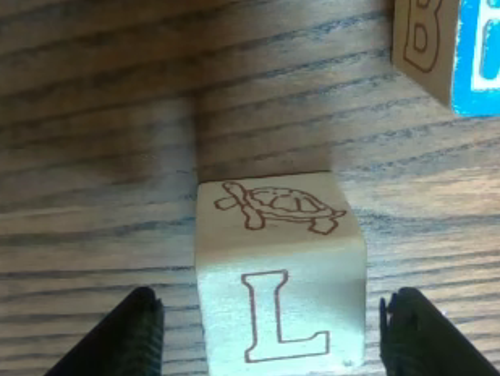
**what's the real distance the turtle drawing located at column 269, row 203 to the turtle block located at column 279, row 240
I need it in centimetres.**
1.4 cm

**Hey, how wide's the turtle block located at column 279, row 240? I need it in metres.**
0.029 m

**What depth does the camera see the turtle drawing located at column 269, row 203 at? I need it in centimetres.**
10.4 cm

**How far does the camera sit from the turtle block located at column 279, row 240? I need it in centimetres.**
9.1 cm

